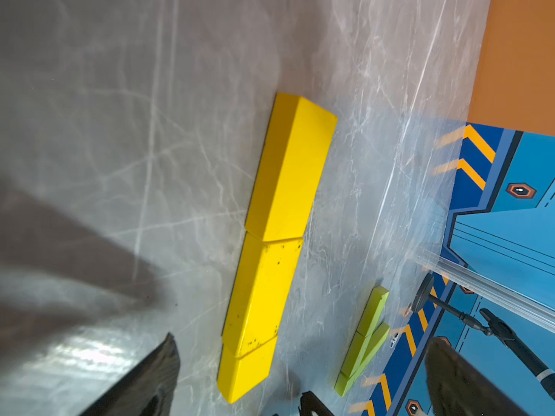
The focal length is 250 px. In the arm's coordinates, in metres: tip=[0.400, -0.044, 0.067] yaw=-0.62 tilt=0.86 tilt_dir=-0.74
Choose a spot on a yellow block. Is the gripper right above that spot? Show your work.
Yellow block: pixel (301, 128)
Where the gripper would land: (233, 288)
Gap right in the picture ≈ 0.038 m
Gap up in the picture ≈ 0.063 m
Picture right, in the arm's axes = (cos(yaw), sin(yaw)) = (cos(-0.62), sin(-0.62)) = (0.814, -0.581)
Picture up, in the arm's axes = (-sin(yaw), cos(yaw)) = (0.581, 0.814)
Move = gap right × picture right + gap up × picture up = 0.038 × (0.814, -0.581) + 0.063 × (0.581, 0.814) = (0.068, 0.029) m
New position = tip + move = (0.400, -0.044) + (0.068, 0.029) = (0.468, -0.015) m
Length of the move = √(0.068² + 0.029²) = 0.074 m
Lined up (within 0.02 m)? 0.074 ≥ 0.02, so no
